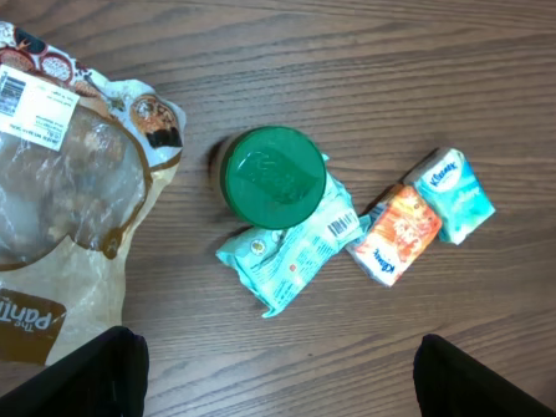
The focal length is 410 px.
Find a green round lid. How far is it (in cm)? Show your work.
Location: (273, 173)
Edges: (220, 177), (325, 177)
Apparent span = 325 - 220 = 105 px
Physical span ~ 6.6 cm
Depth = focal length * physical span / apparent span = 410 * 6.6 / 105 = 25.8 cm
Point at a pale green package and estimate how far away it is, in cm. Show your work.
Location: (276, 258)
Edges: (243, 284), (351, 201)
Apparent span = sqrt((351 - 243)**2 + (284 - 201)**2) = 136 px
Physical span ~ 11.2 cm
Depth = focal length * physical span / apparent span = 410 * 11.2 / 136 = 33.8 cm
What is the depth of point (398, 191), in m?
0.346
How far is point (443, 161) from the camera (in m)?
0.346
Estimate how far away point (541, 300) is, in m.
0.429
